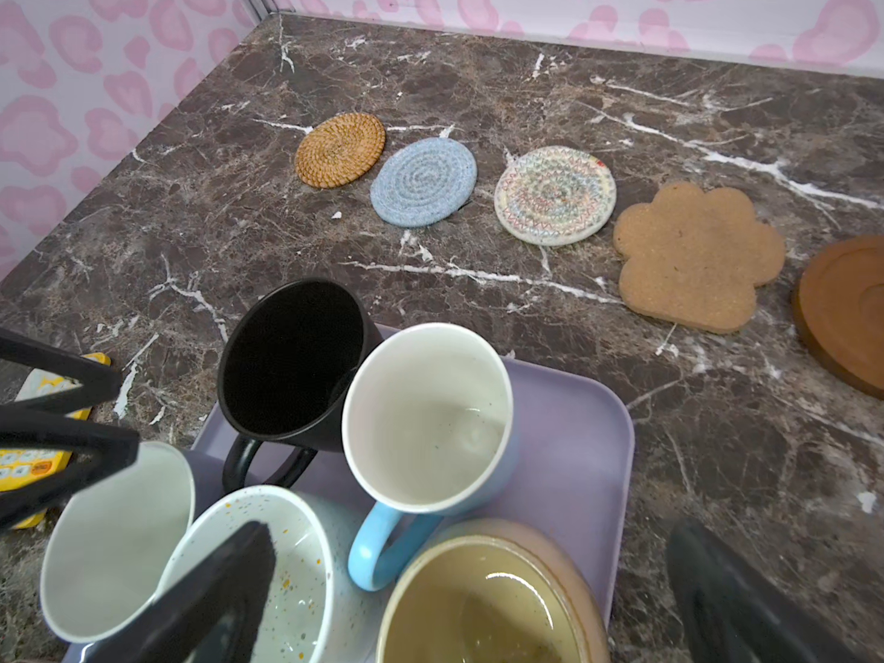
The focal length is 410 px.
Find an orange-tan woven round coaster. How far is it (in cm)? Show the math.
Position in the image: (339, 149)
Edges: (297, 172), (384, 128)
Apparent size = √((384 - 297)² + (172 - 128)²) = 97 px
Physical size ≈ 10.6 cm
Distance from the camera = focal length × physical size / apparent size = 410 × 10.6 / 97 = 44.8 cm
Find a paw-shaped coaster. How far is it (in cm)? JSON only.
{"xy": [698, 247], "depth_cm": 30.9}
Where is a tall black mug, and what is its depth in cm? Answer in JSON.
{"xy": [303, 338], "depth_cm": 27.3}
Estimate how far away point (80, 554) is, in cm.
22.4
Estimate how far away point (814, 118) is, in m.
0.35
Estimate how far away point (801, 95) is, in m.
0.36
